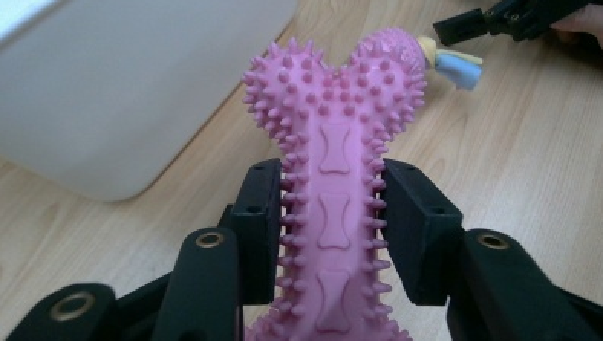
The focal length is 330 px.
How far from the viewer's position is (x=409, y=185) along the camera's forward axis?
8.1 centimetres

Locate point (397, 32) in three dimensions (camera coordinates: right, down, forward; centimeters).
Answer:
(6.8, -9.8, 23.5)

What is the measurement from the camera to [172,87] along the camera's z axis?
0.20 meters

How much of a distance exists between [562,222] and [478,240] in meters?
0.23

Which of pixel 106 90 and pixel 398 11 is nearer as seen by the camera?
pixel 106 90

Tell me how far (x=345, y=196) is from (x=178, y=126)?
0.17 meters

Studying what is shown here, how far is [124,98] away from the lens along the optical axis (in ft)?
0.55

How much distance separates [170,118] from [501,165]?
0.799ft

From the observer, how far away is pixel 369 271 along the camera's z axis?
0.249 ft

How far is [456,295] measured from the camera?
0.07 metres

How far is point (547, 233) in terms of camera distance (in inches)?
9.30

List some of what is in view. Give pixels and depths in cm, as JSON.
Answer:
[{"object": "pink spiky bone-shaped toy", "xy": [334, 173], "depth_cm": 8.2}]

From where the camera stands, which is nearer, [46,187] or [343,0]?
[46,187]

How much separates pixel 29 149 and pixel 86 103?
0.03m

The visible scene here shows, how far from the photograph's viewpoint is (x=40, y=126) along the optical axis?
0.456ft

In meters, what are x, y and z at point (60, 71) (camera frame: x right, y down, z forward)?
(-0.096, -0.040, 0.130)

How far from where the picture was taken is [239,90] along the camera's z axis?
0.912ft

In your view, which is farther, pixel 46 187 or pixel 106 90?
pixel 46 187
